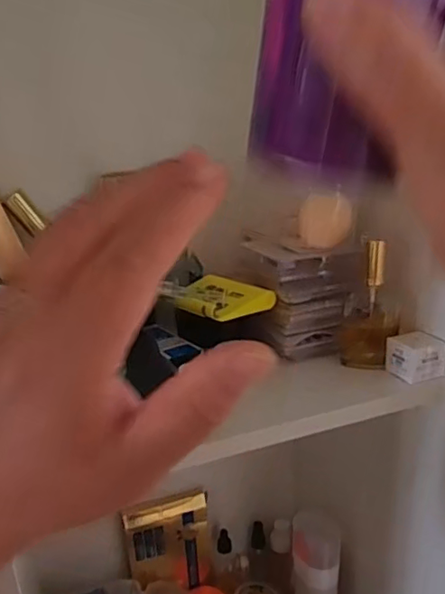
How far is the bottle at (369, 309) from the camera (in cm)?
50.8
